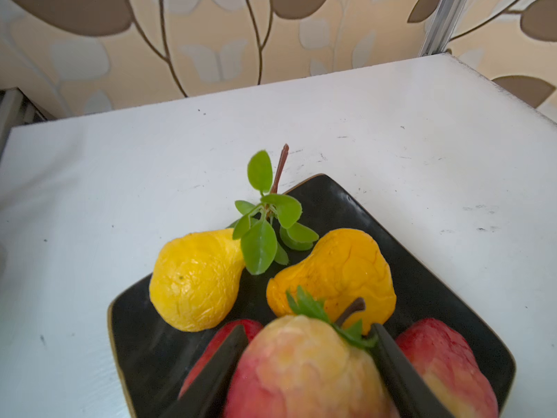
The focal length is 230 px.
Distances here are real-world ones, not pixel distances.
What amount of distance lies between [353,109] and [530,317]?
289 millimetres

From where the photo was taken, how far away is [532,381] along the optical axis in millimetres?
151

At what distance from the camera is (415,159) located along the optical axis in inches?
10.77

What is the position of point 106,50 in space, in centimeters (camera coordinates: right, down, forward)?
(-22.7, -19.9, 34.1)

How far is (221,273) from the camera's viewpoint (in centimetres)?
14.8

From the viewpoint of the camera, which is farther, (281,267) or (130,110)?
(130,110)

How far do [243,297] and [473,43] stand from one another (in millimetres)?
611

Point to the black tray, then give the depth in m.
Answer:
(330, 202), 0.218 m

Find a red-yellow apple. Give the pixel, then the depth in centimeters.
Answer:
(302, 373), 6.6 centimeters

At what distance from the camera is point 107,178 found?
26.5cm

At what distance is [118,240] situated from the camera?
225mm

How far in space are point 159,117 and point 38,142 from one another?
124 mm

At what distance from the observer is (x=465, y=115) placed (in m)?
0.32

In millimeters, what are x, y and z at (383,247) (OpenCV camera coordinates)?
(91, 30, 193)

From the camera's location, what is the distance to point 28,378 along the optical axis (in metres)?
0.17

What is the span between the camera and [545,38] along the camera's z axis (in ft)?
1.05

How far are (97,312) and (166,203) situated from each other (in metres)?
0.10

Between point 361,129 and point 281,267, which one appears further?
point 361,129

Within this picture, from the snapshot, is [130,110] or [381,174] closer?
[381,174]
